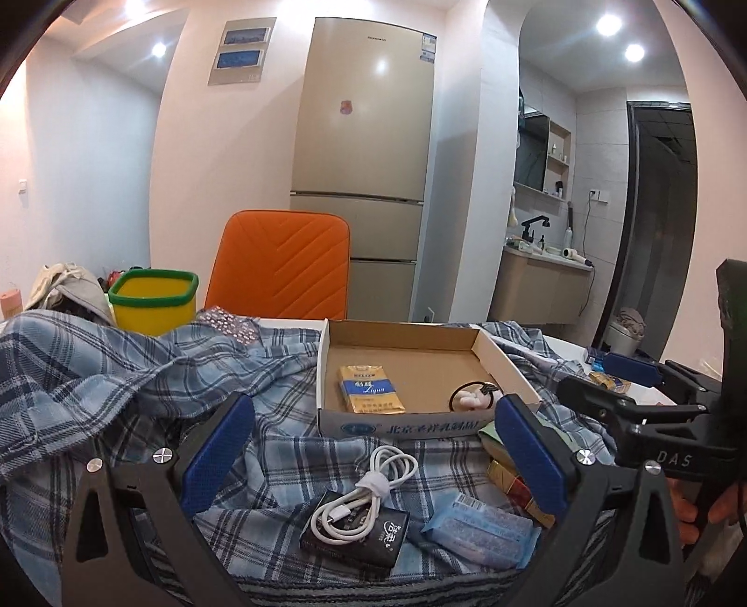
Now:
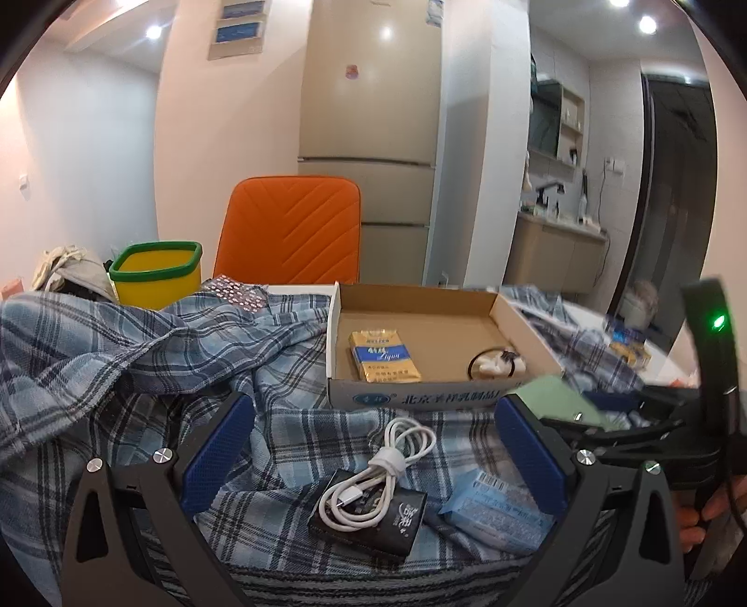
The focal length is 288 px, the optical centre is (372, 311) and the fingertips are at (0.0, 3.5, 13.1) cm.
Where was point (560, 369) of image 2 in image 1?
[538, 399]
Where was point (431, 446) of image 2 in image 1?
[413, 471]
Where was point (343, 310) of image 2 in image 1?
[332, 346]
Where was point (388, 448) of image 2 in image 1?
[374, 472]
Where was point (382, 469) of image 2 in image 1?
[368, 491]
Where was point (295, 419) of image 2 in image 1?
[287, 445]
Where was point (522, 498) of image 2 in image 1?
[499, 517]
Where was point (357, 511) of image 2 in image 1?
[346, 528]
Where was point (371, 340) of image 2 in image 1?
[358, 374]
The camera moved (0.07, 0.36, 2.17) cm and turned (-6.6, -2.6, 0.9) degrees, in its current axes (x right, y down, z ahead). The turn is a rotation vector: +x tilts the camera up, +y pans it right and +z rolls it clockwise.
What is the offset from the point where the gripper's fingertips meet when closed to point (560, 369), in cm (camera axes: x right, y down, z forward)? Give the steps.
Match in image 1: (538, 399)
Lens distortion: too large to triangulate
Estimated depth ≈ 25.0 cm
Right of the camera ≈ 19.8 cm
Down from the camera ≈ 6.1 cm
Offset = (right, down, depth) - fingertips = (19.8, 6.1, 25.0) - (0.0, 3.5, 13.1) = (19.8, 2.6, 11.9) cm
Between the fingers? no
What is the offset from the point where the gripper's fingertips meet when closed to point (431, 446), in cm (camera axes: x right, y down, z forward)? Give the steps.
Match in image 1: (413, 471)
Lens distortion: too large to triangulate
Estimated depth ≈ 18.8 cm
Right of the camera ≈ 4.3 cm
Down from the camera ≈ 9.7 cm
Offset = (right, down, depth) - fingertips = (4.3, 9.7, 18.8) - (0.0, 3.5, 13.1) = (4.3, 6.2, 5.7) cm
Between the fingers? no
